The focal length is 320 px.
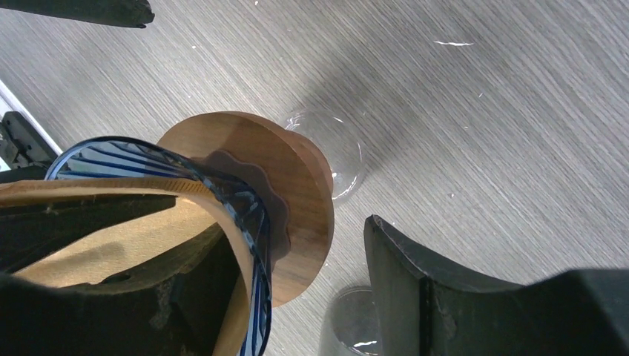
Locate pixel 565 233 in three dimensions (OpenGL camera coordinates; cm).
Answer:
(19.2, -3.9, -23.9)

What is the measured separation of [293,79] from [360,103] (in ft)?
0.200

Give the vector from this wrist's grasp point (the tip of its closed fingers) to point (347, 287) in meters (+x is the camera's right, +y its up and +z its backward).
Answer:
(0.039, -0.084, -0.161)

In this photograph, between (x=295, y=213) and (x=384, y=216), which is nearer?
(x=295, y=213)

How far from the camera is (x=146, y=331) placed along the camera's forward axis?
60mm

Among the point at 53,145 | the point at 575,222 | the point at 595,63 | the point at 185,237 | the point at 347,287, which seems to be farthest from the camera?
the point at 53,145

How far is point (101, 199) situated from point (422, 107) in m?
0.221

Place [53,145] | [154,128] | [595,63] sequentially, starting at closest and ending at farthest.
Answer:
[595,63] < [154,128] < [53,145]

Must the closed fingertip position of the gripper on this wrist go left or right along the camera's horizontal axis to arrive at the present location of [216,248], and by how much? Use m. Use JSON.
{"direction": "left", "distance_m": 0.028}

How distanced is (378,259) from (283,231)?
4.4cm

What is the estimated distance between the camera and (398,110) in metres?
0.253

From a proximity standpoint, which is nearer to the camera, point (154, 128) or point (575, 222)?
point (575, 222)

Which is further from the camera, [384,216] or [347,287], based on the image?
[347,287]

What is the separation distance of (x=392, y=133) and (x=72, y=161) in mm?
215

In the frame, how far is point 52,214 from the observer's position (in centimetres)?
8.2

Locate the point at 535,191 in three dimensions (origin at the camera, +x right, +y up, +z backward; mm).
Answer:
(168, -7, -237)

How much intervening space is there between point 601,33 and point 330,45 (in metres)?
0.178

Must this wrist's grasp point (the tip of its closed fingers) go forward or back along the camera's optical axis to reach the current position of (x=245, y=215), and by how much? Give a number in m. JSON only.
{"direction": "back", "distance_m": 0.052}

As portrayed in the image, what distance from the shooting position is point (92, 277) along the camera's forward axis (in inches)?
4.66

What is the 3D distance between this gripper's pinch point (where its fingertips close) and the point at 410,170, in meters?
0.144

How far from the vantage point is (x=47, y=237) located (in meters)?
0.082

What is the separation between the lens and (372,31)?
24.4 cm

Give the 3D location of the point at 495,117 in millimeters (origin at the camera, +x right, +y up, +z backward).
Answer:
(135, 47, -233)

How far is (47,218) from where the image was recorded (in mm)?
81

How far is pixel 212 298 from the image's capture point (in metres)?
0.100

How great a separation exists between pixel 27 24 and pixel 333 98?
357 mm

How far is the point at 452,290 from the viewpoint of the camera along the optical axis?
0.200ft
